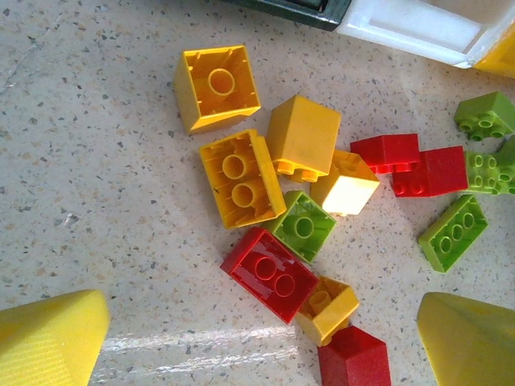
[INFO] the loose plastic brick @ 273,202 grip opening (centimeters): 3.5
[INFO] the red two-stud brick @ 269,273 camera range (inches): 6.9
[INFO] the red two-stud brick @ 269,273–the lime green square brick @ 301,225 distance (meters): 0.035
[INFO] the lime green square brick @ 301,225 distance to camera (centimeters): 18.9
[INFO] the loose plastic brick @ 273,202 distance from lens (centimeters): 16.2
